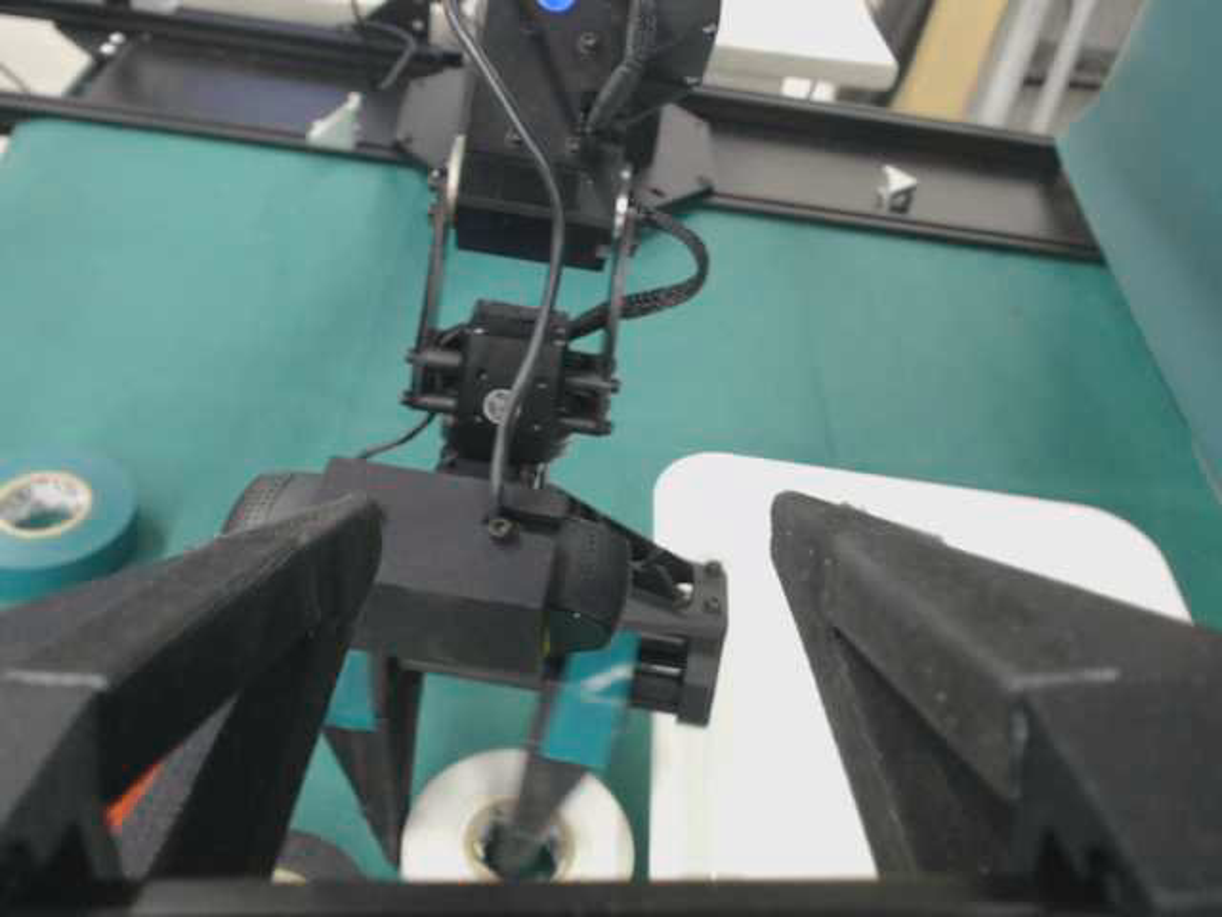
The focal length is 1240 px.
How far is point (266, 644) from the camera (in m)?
0.118
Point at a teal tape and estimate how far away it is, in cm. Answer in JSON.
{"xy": [596, 688], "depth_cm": 31.6}
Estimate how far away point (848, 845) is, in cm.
43.9
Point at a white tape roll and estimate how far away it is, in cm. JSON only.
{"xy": [461, 803], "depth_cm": 37.1}
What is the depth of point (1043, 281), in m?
0.781
